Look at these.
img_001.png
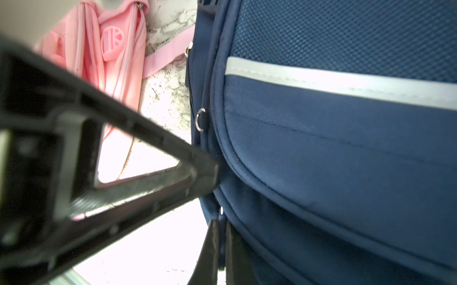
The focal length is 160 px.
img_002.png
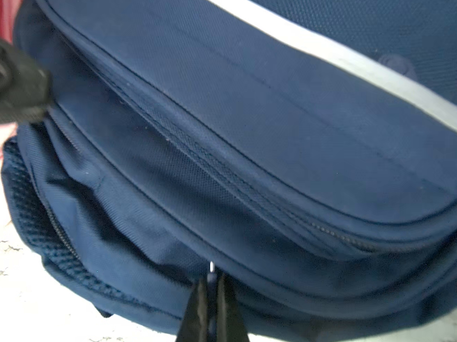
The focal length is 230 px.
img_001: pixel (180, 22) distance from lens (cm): 18.8
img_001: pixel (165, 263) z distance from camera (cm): 17.3
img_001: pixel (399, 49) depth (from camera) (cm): 5.9
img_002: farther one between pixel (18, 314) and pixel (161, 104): pixel (18, 314)
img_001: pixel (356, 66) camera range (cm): 6.4
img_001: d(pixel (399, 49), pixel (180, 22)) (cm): 19.9
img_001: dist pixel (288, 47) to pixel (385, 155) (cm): 5.8
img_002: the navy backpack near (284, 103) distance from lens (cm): 8.4
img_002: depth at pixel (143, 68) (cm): 8.8
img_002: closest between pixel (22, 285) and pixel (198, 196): pixel (198, 196)
